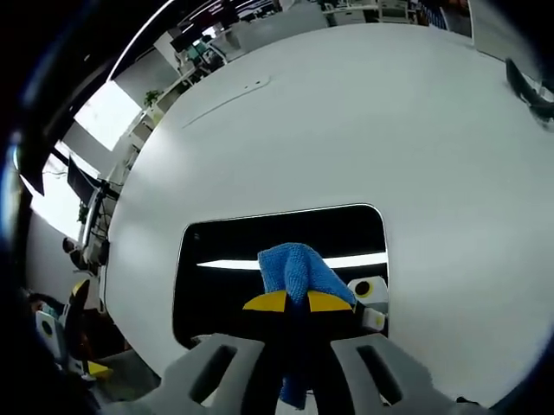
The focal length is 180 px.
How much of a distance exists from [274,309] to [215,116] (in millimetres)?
404

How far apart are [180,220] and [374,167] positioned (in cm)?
26.1

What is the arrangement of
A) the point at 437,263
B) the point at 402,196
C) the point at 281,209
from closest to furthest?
the point at 437,263
the point at 402,196
the point at 281,209

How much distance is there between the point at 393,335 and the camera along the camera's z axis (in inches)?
3.66

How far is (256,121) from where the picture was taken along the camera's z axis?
0.873ft

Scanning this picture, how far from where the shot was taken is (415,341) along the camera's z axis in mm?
82

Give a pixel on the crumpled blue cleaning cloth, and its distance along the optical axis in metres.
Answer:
(294, 268), 0.108 metres

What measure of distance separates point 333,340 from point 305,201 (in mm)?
125

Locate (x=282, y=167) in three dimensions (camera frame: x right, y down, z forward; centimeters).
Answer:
(-0.4, -4.8, 19.9)

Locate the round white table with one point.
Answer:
(346, 112)

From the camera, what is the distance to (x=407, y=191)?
0.13 meters

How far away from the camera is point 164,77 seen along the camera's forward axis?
2.52m

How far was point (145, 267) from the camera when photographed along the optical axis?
0.24m

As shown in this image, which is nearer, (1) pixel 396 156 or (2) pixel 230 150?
(1) pixel 396 156

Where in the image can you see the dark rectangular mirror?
[225, 259]

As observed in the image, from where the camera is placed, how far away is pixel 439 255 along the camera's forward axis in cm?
10.2

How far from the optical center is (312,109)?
0.23 meters

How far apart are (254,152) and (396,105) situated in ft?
0.67

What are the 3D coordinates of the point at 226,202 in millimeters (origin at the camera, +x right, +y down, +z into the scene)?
(-71, -9, 210)
